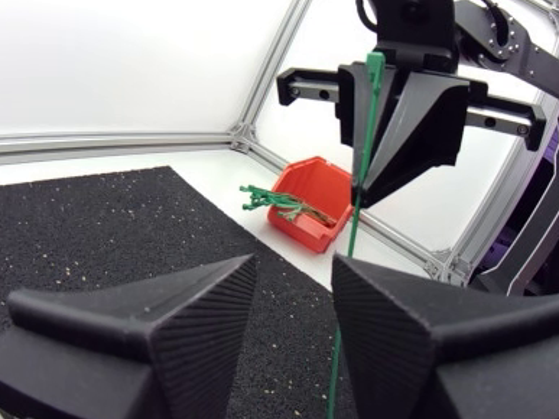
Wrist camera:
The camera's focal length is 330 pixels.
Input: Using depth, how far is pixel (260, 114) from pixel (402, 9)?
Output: 85.4 cm
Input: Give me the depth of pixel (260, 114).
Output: 97.3 cm
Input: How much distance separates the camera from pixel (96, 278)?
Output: 33.2 cm
